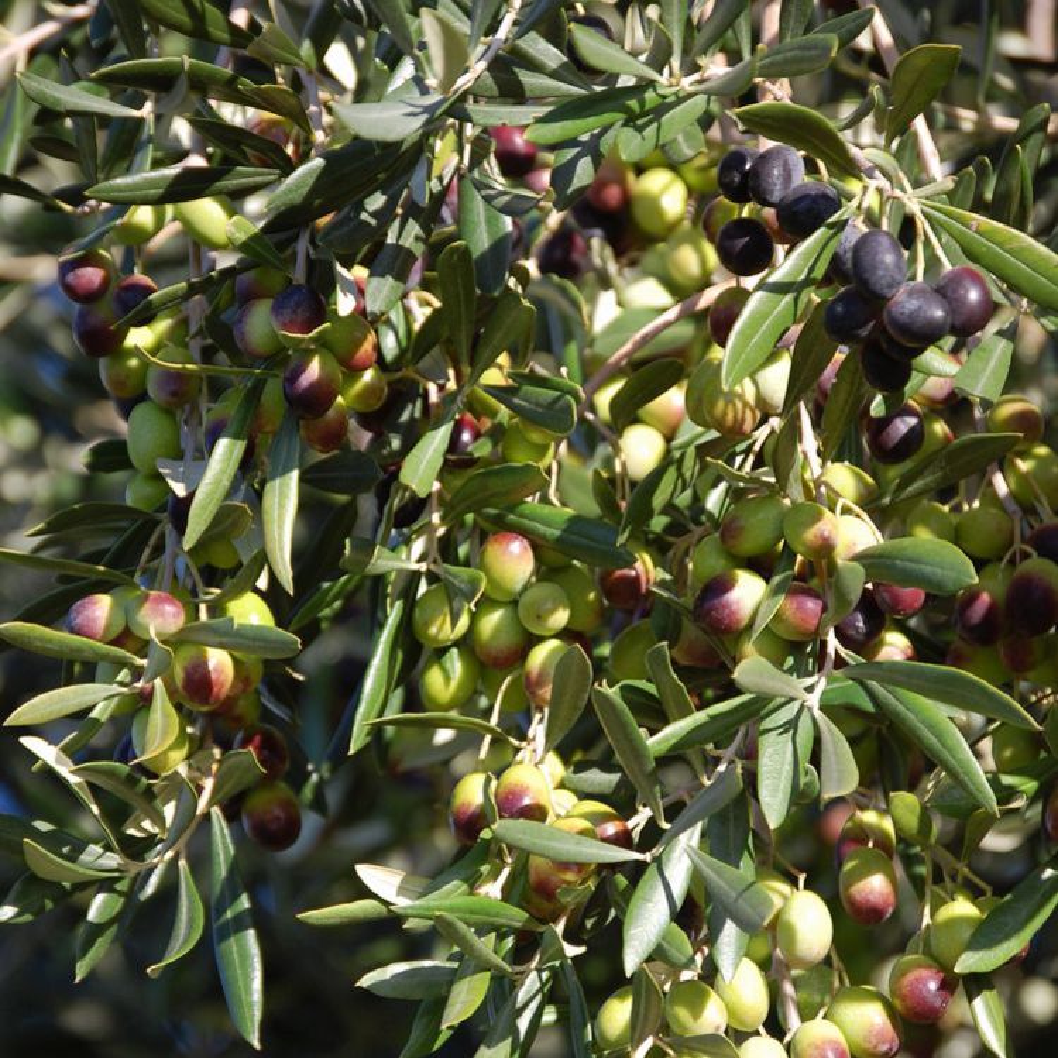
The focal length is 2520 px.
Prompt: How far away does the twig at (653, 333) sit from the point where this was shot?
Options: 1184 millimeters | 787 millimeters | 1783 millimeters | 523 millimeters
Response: 787 millimeters

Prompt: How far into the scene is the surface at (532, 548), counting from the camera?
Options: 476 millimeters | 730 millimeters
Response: 730 millimeters

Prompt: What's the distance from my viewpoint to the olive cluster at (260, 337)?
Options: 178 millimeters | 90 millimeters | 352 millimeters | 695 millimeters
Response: 695 millimeters

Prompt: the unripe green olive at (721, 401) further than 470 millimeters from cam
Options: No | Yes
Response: Yes

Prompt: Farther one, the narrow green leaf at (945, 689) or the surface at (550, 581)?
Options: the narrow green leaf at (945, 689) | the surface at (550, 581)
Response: the surface at (550, 581)

